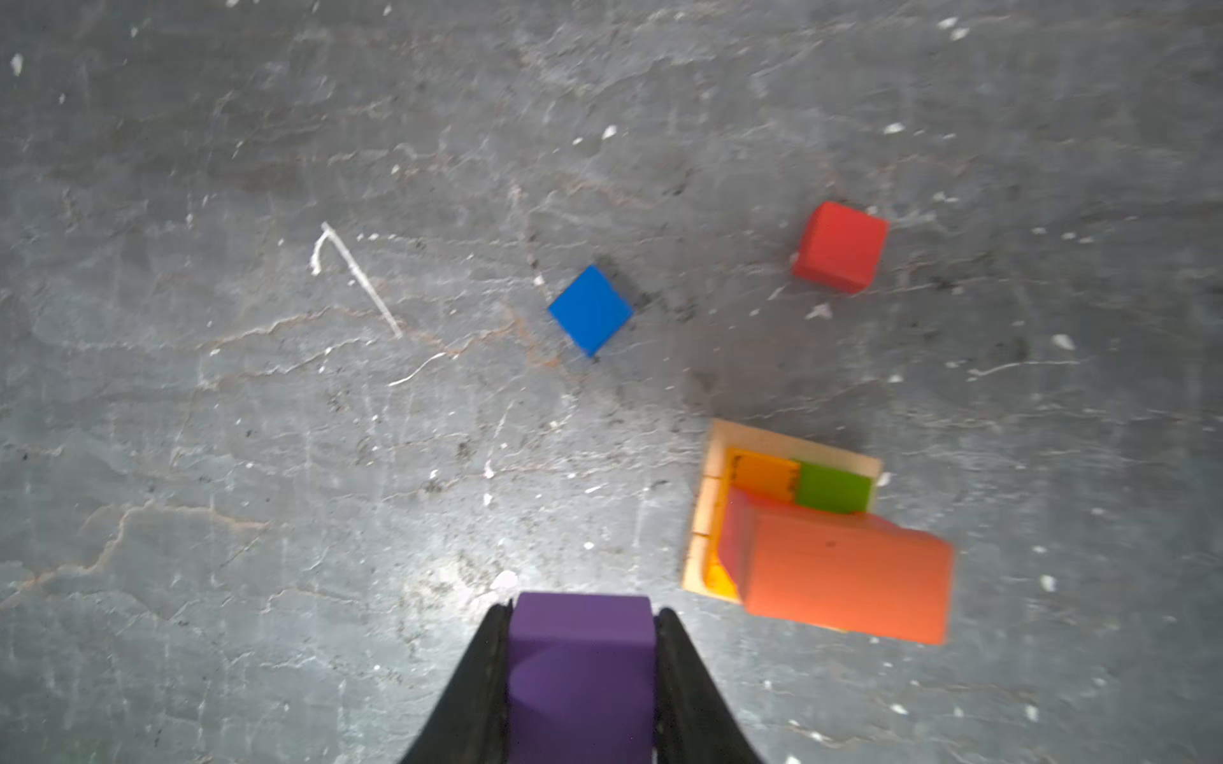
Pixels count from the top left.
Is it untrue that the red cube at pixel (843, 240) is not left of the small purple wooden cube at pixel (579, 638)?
no
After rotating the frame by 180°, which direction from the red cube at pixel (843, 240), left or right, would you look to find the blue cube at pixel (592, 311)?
right
